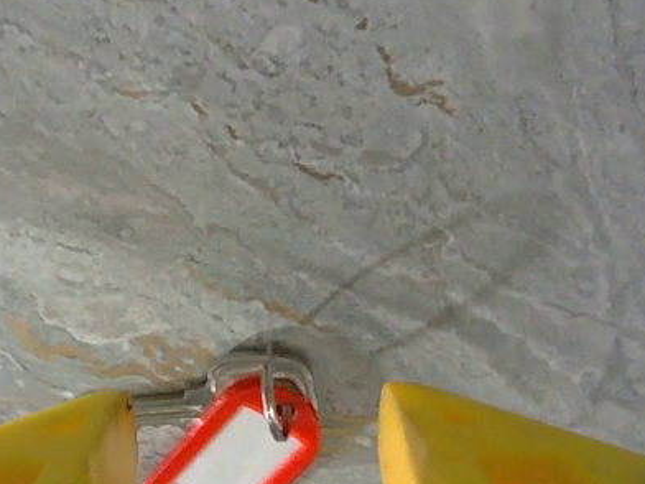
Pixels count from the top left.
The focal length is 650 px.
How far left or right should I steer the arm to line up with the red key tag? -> left: 3 mm
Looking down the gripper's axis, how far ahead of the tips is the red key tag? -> 24 mm
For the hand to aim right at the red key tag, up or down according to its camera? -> down
